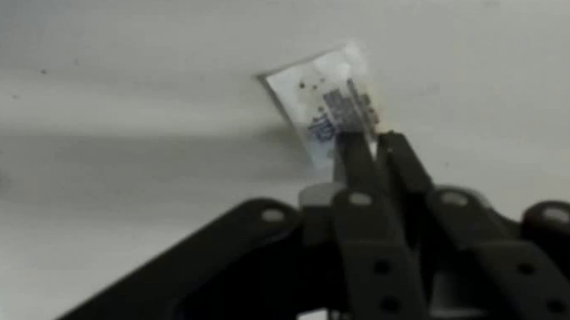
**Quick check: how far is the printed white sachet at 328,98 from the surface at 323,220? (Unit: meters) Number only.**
0.055

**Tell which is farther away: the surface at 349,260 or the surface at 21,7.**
surface at 21,7

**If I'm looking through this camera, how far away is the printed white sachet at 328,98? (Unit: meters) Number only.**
0.174

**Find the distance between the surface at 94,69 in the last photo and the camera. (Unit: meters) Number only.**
0.171

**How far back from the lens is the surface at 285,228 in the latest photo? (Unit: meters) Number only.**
0.121

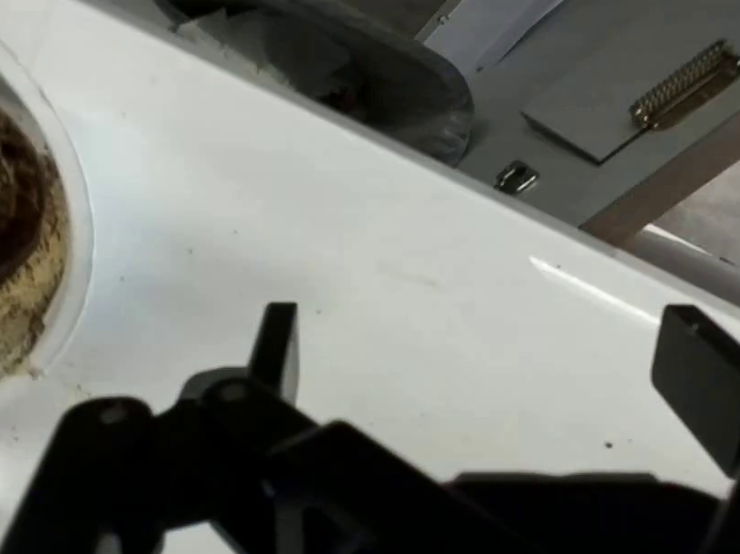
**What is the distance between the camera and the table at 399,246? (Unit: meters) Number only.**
0.265

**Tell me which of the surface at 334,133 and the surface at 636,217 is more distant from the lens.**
surface at 636,217

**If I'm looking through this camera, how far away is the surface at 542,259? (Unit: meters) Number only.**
0.268

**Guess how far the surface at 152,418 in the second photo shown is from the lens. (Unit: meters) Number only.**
0.112

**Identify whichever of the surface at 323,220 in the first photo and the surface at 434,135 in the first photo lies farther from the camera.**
surface at 434,135 in the first photo

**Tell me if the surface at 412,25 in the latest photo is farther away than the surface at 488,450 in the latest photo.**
Yes.

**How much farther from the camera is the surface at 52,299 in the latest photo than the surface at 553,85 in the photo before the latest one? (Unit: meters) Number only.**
0.060

